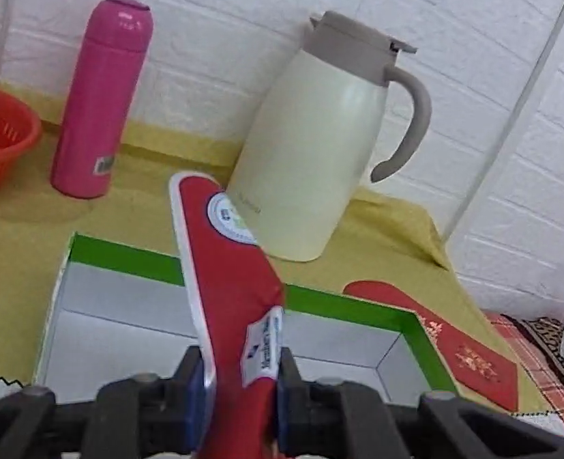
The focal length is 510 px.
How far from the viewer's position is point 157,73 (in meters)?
0.533

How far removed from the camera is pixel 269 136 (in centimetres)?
51.7

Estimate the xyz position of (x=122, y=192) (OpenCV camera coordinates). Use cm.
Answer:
(-17.1, -4.0, 52.7)

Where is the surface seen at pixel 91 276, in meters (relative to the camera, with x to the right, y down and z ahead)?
(-0.131, 0.033, 0.333)

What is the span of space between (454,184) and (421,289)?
7.70 inches

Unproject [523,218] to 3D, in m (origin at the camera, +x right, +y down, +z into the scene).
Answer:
(0.415, -0.019, 0.804)

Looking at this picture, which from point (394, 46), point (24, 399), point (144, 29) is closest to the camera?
point (24, 399)

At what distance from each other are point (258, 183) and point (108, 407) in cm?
45.1

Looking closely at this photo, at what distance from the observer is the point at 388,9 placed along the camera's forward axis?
56.1 cm

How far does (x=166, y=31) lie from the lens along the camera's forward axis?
0.511 m

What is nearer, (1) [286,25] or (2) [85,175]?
(2) [85,175]

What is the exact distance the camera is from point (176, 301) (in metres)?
0.357

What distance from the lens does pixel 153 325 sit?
0.362 meters

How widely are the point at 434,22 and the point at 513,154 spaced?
256 mm

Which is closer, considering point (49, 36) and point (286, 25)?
point (49, 36)

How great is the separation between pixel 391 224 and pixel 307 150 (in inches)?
9.30

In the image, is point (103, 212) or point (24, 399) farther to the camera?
point (103, 212)

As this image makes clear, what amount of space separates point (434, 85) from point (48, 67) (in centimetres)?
47.5

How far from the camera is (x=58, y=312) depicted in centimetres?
30.5

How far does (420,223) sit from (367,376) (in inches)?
13.18

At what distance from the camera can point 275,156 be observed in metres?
0.516

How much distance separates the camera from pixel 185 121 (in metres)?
0.573

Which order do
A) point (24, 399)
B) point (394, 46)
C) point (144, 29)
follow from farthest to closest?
point (394, 46) > point (144, 29) > point (24, 399)
